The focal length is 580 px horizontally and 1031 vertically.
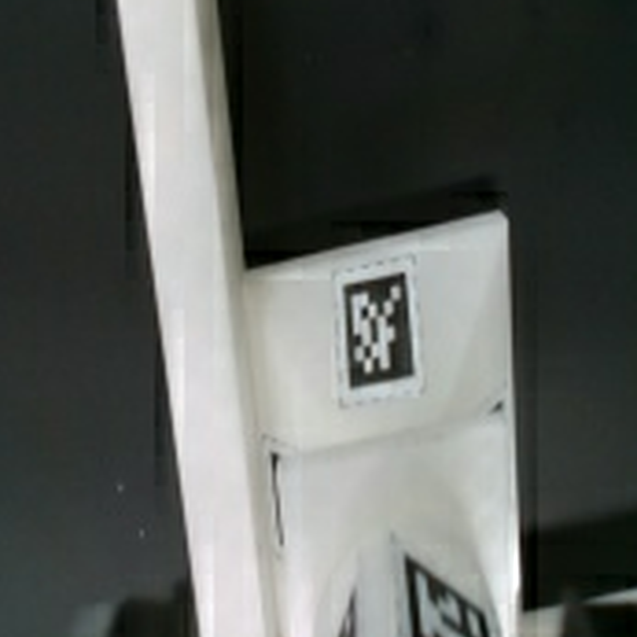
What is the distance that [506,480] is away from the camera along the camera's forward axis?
0.139 m

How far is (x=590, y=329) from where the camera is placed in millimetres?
198

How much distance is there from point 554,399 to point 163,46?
0.143 meters

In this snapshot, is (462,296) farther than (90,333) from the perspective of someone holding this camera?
No

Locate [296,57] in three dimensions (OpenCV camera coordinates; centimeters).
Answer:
(-0.7, -4.7, 18.8)

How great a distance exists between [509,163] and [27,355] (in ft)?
0.555

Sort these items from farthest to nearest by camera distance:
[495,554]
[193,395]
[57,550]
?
[57,550]
[193,395]
[495,554]

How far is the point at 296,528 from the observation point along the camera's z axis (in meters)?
0.143

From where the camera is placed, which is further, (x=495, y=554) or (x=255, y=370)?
(x=255, y=370)

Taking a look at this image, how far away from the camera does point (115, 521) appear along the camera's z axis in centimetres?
21.6

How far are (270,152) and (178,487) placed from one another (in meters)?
0.077

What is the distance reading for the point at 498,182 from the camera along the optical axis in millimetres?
191

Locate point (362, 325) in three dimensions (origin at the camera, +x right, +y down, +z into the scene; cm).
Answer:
(1.4, 0.1, 18.3)

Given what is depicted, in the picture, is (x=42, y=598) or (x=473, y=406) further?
(x=42, y=598)

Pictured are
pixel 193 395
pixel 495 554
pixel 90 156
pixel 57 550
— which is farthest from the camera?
pixel 57 550

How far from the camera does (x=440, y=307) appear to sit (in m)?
0.182

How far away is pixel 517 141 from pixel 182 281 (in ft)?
0.359

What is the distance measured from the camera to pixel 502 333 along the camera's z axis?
0.187 meters

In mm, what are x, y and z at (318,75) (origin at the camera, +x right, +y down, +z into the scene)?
(0, -44, 188)

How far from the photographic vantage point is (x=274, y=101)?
0.624ft

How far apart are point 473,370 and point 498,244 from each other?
0.024 meters

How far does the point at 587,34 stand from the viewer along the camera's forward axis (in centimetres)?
18.3
